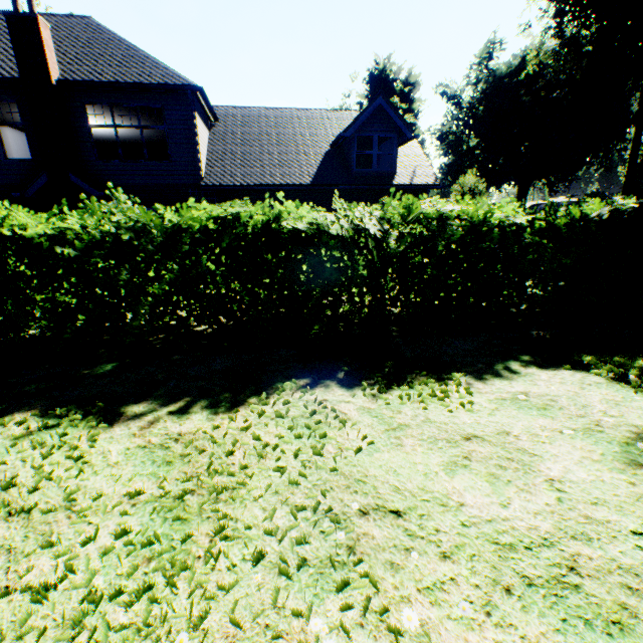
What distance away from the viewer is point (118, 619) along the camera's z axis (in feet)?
6.25

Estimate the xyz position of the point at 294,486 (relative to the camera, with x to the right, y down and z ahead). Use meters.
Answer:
(-0.22, 1.37, 2.67)

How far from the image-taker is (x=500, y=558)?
204cm

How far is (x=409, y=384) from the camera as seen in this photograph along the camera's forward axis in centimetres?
411

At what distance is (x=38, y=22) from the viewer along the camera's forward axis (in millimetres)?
10805

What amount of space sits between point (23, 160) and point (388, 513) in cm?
1731

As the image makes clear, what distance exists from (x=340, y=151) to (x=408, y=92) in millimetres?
39967

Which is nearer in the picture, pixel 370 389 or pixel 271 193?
pixel 370 389

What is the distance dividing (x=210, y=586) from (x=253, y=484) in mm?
788

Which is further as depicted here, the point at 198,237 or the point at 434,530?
the point at 198,237

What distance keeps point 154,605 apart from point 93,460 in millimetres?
1694

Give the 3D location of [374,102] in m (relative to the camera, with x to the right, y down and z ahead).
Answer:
(2.19, -9.07, 13.35)

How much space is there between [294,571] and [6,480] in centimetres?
268

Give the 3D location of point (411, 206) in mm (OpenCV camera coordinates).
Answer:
(1495, -1912, 5344)

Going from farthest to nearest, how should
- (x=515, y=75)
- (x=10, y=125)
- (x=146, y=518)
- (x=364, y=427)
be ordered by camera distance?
(x=515, y=75)
(x=10, y=125)
(x=364, y=427)
(x=146, y=518)

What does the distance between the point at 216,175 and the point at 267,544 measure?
14453mm

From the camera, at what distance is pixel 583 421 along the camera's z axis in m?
3.38

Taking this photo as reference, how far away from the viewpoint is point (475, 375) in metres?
4.41

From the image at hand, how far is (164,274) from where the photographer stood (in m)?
5.27

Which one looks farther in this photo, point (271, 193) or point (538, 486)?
point (271, 193)

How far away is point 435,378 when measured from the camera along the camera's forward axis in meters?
4.35

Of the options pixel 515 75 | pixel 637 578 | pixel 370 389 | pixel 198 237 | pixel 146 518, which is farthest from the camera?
pixel 515 75

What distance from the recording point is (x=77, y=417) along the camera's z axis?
11.7 ft
